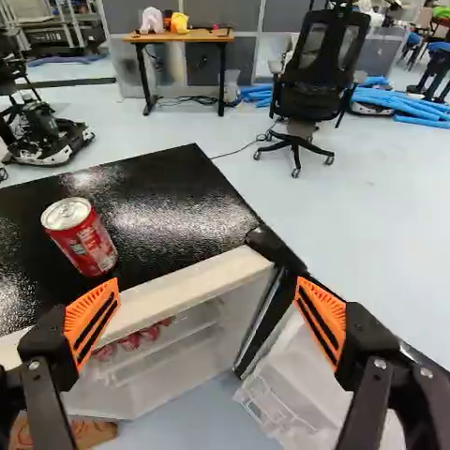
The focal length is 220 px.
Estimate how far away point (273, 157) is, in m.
2.014
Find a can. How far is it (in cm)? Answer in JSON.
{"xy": [90, 246], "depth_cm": 27.7}
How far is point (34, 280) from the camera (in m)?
0.323
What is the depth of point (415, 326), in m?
1.040
